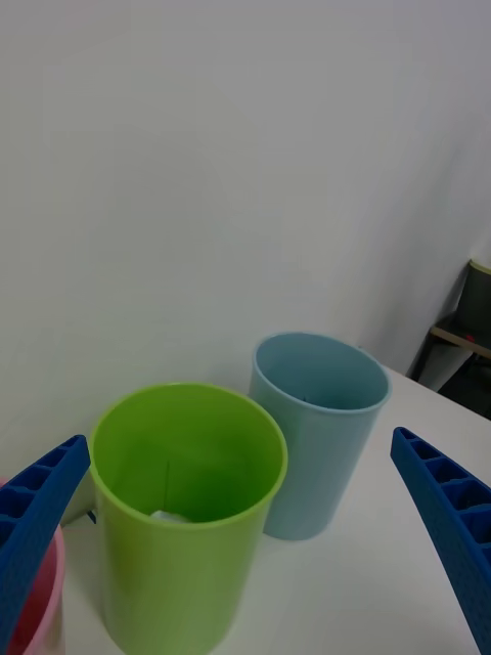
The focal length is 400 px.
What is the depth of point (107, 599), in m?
0.372
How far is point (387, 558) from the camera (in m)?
0.517
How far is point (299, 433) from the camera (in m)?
0.430
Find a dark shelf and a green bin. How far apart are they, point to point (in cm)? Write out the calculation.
Dark shelf: pixel (471, 328), depth ≈ 148.8 cm
Green bin: pixel (188, 532), depth ≈ 27.5 cm
Difference in the image plane ≈ 89.6 cm
Depth difference = 148.8 − 27.5 = 121.3 cm
Distance = √(difference in the image plane² + depth difference²) = √(89.6² + 121.3²) = 150.8 cm
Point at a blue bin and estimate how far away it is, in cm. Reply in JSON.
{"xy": [316, 439], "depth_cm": 42.8}
